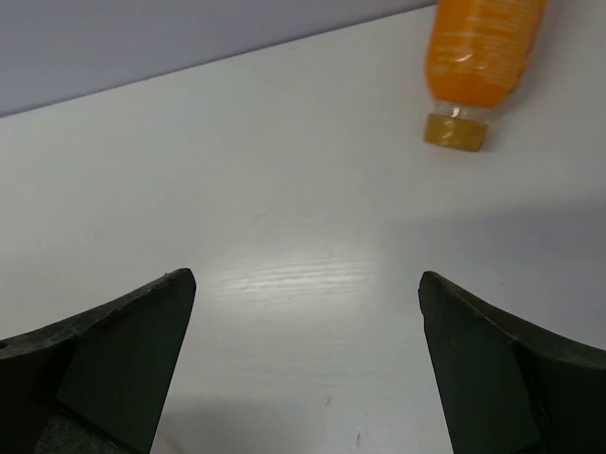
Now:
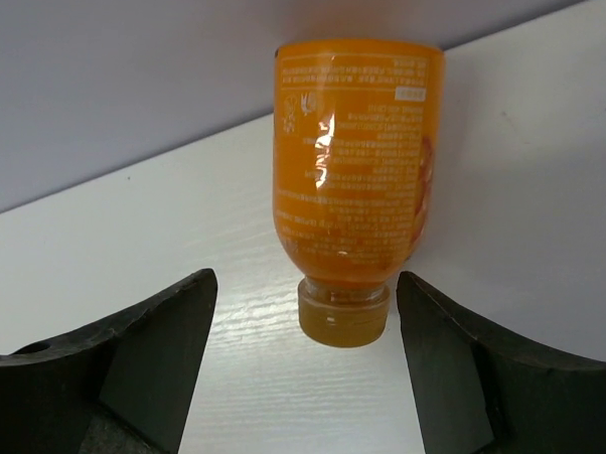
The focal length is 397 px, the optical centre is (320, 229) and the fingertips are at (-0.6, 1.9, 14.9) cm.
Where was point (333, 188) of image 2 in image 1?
[482, 27]
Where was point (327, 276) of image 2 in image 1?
[458, 94]
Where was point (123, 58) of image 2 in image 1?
out of view
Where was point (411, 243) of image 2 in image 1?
[518, 77]
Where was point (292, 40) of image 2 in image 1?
out of view
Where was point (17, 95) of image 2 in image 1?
out of view
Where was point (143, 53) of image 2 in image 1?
out of view
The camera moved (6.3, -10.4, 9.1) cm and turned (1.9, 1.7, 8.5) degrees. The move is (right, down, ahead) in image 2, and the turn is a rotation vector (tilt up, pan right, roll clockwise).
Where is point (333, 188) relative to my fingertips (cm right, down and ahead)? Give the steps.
Same point in image 1: (482, 27)
Lens distortion: small
Without the rotation = (482, 27) rotated by (-1.9, -1.7, -8.5) degrees = (436, 25)
Shift in y = 25 − 188 = -163 px
Pixels from centre = 25 − 229 = -204 px
Depth = (focal length × move down − pixels from centre × move ahead) / shift = (397 × (-10.4) − (-204) × 9.1) / (-163) = (-4128.8 − (-1856.4)) / (-163) = -2272.4 / (-163) = 13.9 cm
Right of the camera = (x − centre x) × depth / focal length = (333 − 320) × 13.9 / 397 = 0.5 cm
Down from the camera = (y − centre y) × depth / focal length = (188 − 229) × 13.9 / 397 = -1.4 cm
Offset = (right, down, depth) − fingertips = (0.5, -1.4, 13.9) − (-0.6, 1.9, 14.9) = (1.1, -3.3, -1.0) cm
Between the fingers? no
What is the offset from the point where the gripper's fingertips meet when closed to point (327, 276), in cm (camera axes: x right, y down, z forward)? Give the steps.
Same point in image 1: (458, 94)
Lens distortion: small
Without the rotation = (458, 94) rotated by (-1.9, -1.7, -8.5) degrees = (424, 92)
Shift in y = 92 − 276 = -184 px
Pixels from centre = 92 − 229 = -137 px
Depth = (focal length × move down − pixels from centre × move ahead) / shift = (397 × (-10.4) − (-137) × 9.1) / (-184) = (-4128.8 − (-1246.7)) / (-184) = -2882.1 / (-184) = 15.7 cm
Right of the camera = (x − centre x) × depth / focal length = (327 − 320) × 15.7 / 397 = 0.3 cm
Down from the camera = (y − centre y) × depth / focal length = (276 − 229) × 15.7 / 397 = 1.9 cm
Offset = (right, down, depth) − fingertips = (0.3, 1.9, 15.7) − (-0.6, 1.9, 14.9) = (0.9, 0.0, 0.8) cm
Between the fingers? maybe
